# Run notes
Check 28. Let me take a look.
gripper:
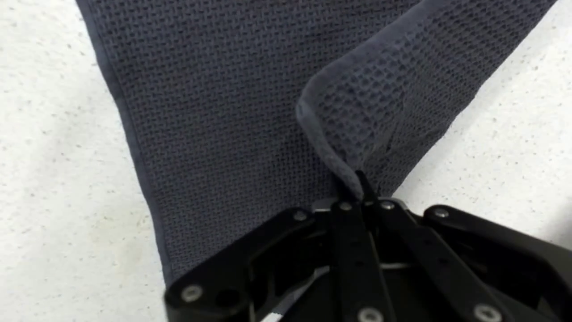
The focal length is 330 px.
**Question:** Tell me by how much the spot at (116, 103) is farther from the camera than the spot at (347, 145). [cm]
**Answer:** roughly 5.5cm

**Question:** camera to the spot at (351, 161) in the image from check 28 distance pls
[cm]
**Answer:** roughly 15.9cm

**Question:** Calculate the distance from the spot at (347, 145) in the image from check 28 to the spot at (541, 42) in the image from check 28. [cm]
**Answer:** roughly 19.0cm

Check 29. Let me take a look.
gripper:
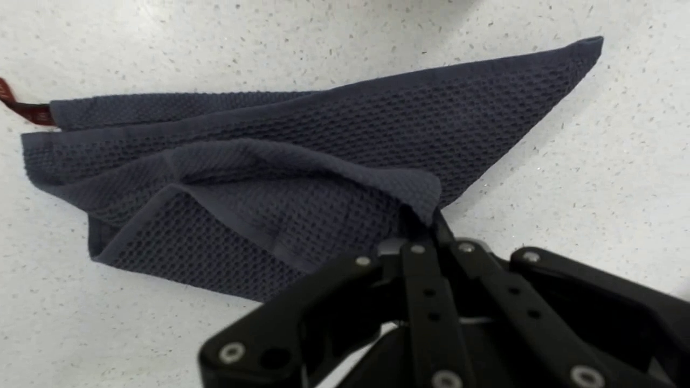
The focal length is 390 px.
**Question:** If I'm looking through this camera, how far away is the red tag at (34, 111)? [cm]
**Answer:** roughly 22.7cm

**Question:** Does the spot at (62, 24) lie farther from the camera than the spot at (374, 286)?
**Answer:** yes

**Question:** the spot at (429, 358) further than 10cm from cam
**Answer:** no

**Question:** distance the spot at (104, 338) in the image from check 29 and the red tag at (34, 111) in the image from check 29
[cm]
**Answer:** roughly 18.0cm

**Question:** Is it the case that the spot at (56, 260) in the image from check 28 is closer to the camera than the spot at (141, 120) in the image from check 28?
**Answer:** no

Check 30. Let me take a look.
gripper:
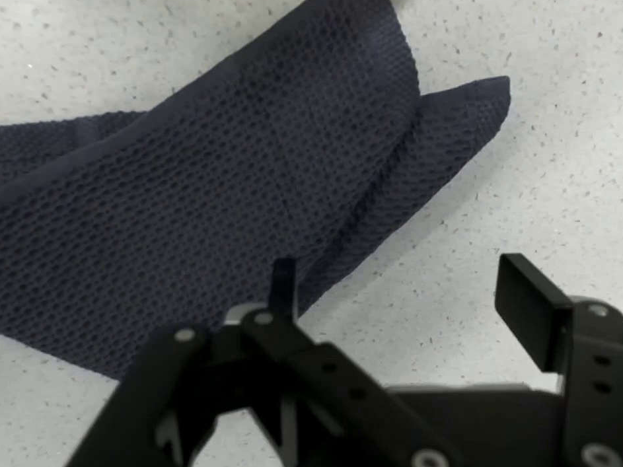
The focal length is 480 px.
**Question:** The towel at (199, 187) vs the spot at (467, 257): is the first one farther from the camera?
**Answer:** no

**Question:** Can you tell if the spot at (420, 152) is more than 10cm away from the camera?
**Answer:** yes

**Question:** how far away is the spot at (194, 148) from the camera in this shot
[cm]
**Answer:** roughly 22.1cm

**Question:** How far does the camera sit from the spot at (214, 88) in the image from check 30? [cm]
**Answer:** roughly 21.4cm

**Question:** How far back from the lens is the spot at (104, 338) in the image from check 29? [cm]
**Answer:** roughly 30.6cm

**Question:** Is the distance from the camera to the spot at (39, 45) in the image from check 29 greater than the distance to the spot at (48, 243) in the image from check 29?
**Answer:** no

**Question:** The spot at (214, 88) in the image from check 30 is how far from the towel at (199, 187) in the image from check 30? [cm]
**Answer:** roughly 4.6cm

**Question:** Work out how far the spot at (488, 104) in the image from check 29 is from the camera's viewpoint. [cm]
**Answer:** roughly 23.7cm

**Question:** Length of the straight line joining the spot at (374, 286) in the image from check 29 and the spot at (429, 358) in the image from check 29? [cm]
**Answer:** roughly 4.2cm

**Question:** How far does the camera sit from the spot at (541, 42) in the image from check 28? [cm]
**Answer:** roughly 23.6cm

